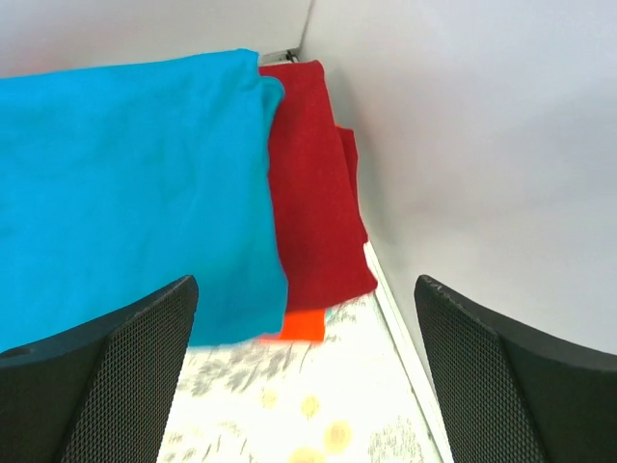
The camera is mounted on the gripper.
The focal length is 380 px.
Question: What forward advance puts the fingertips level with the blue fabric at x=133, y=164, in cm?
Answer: 13.1 cm

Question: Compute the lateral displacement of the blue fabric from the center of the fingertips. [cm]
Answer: 12.5 cm left

